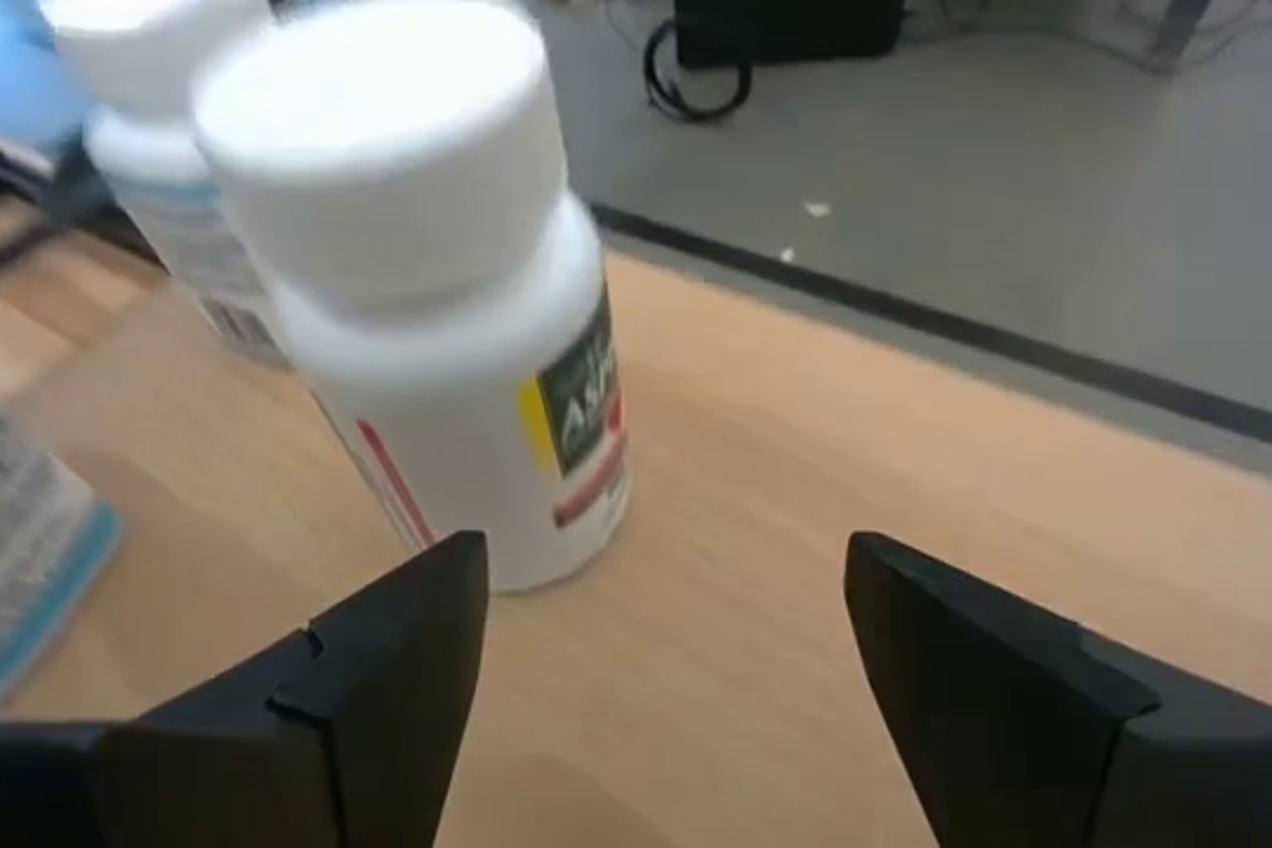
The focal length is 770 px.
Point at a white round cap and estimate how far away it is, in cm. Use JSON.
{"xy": [378, 109], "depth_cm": 9.0}
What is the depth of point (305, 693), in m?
0.061
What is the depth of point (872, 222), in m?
1.733
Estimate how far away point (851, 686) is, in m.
0.132
